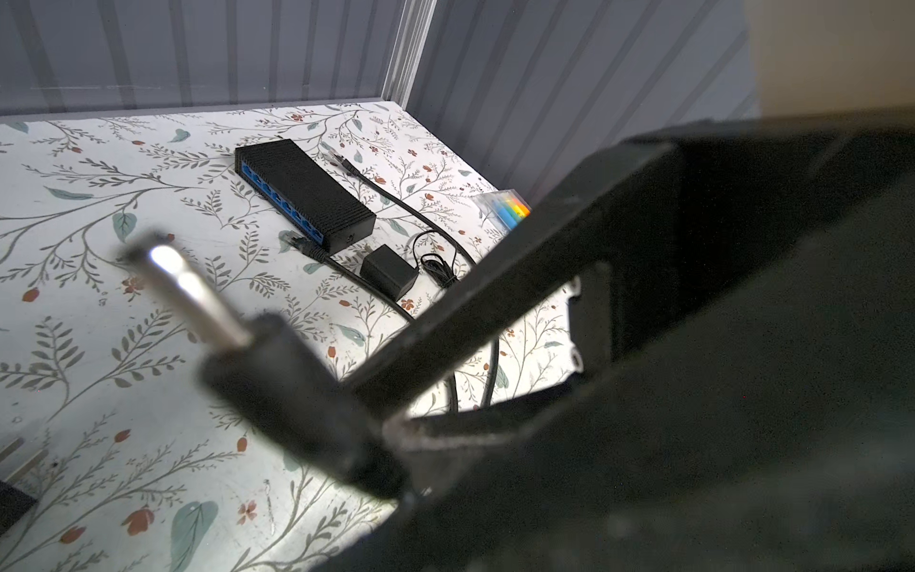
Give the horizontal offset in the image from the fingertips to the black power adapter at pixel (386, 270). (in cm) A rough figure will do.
Looks like 7 cm left.
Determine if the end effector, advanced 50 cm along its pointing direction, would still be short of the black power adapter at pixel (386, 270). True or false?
false
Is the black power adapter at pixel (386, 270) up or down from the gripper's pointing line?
It's down.
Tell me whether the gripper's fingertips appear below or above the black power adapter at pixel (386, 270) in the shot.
In the shot, the gripper's fingertips are below the black power adapter at pixel (386, 270).
